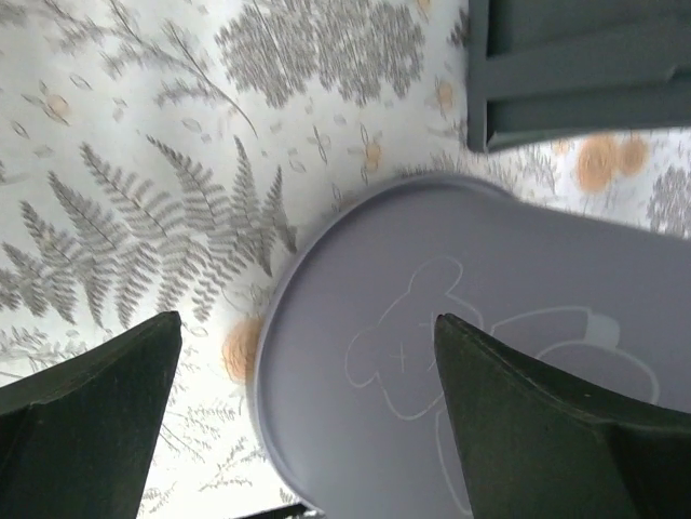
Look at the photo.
* **camera-to-point at column 263, row 226 distance:** 25.5 centimetres
* **depth reading for the point at column 561, row 412:** 7.9 centimetres
* **distant one of the point at column 37, row 67, the point at column 282, row 231:** the point at column 282, row 231
* **farther item, the point at column 303, row 281 vs the point at column 168, row 186:** the point at column 303, row 281
* **the point at column 652, row 128 z-depth:** 22.0 centimetres
* **real distance the point at column 303, row 281 to the point at column 168, row 186:** 9.0 centimetres
